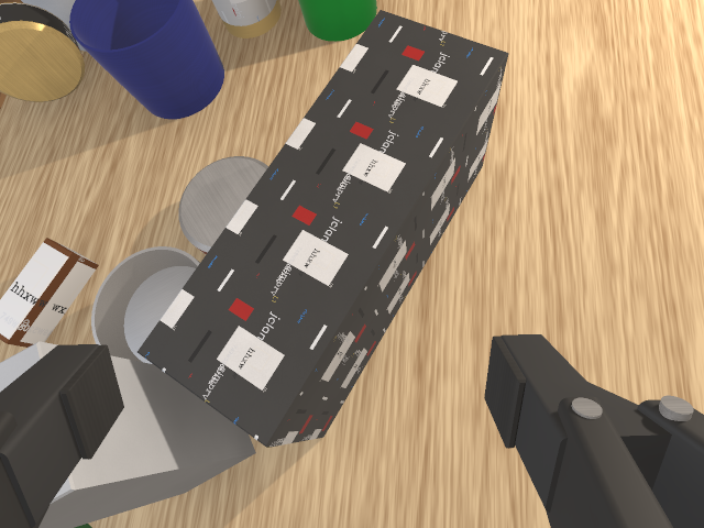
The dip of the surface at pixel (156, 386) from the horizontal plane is 90 degrees.
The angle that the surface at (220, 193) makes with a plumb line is 90 degrees.
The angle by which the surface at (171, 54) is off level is 87 degrees.
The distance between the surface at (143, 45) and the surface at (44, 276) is 19.5 cm.
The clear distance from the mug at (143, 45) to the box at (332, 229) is 16.5 cm.
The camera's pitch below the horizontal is 69 degrees.
